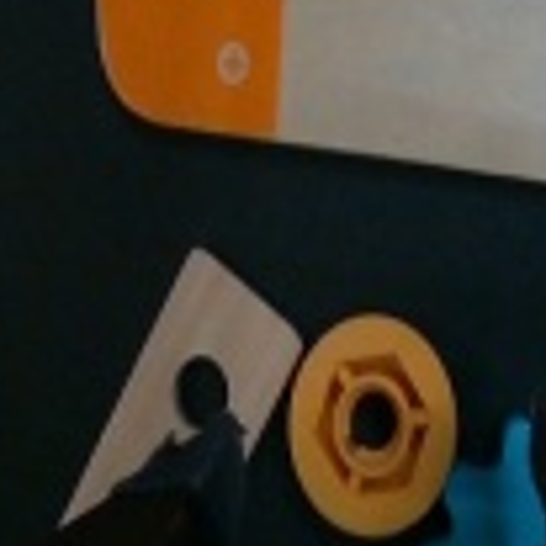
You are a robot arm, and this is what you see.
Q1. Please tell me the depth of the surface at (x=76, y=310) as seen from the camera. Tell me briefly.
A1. The surface at (x=76, y=310) sits 0.186 m from the camera.

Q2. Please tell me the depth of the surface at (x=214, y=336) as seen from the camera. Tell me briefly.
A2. The surface at (x=214, y=336) sits 0.180 m from the camera.

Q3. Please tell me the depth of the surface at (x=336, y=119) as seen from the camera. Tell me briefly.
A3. The surface at (x=336, y=119) sits 0.181 m from the camera.

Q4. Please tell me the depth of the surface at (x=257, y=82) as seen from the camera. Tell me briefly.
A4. The surface at (x=257, y=82) sits 0.181 m from the camera.

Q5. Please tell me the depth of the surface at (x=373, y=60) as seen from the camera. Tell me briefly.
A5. The surface at (x=373, y=60) sits 0.181 m from the camera.

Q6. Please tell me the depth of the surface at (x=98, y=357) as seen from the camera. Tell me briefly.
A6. The surface at (x=98, y=357) sits 0.186 m from the camera.

